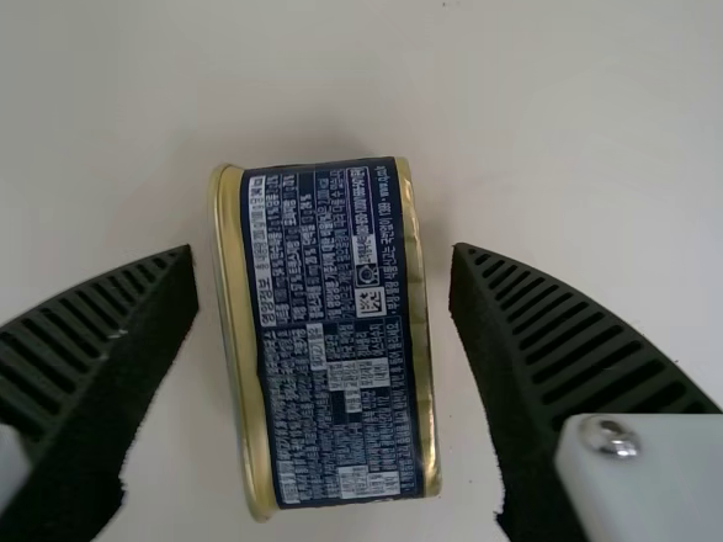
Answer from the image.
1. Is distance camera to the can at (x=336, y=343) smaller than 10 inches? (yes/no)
yes
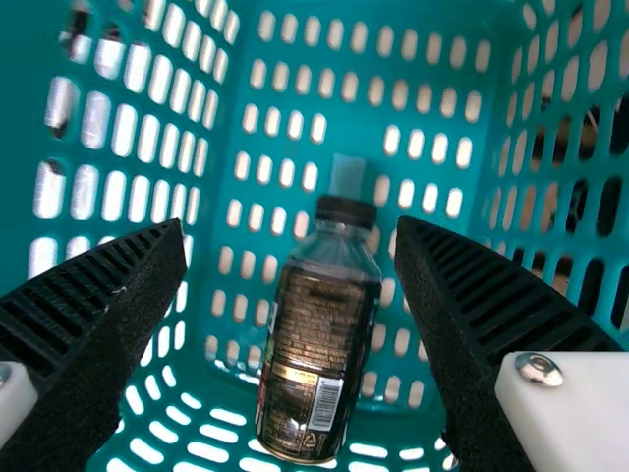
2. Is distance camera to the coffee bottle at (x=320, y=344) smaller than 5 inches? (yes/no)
no
